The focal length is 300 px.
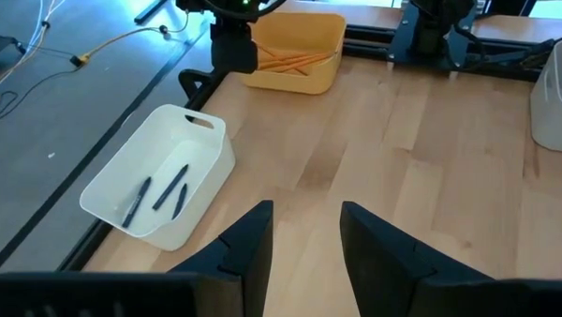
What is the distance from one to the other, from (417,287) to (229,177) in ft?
1.448

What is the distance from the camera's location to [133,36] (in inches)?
97.28

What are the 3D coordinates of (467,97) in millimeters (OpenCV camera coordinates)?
(306, -101, 496)

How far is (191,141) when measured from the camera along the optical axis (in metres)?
0.536

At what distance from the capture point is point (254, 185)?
46.9 centimetres

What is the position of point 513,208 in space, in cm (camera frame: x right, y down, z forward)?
(29.6, 6.4, 38.1)

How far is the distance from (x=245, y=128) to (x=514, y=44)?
1.584 feet

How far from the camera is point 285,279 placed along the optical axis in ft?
1.248

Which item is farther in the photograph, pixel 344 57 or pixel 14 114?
pixel 14 114

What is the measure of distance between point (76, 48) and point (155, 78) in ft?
3.219

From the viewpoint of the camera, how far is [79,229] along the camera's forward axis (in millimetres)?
1480

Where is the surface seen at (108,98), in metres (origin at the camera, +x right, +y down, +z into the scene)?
(-1.174, -0.404, 2.051)

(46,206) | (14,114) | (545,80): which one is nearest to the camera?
(545,80)

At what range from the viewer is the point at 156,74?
2123 millimetres

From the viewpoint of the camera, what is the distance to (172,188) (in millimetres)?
485

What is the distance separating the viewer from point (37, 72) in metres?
2.378

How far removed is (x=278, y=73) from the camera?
53.5cm

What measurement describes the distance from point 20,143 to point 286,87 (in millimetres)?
2176

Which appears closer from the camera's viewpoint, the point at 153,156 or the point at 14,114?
the point at 153,156

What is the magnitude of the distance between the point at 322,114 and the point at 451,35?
0.900 ft

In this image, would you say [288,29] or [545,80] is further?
[288,29]

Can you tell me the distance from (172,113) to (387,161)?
34.5cm

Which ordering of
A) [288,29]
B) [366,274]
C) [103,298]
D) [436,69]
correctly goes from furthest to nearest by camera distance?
[288,29] > [436,69] > [366,274] > [103,298]
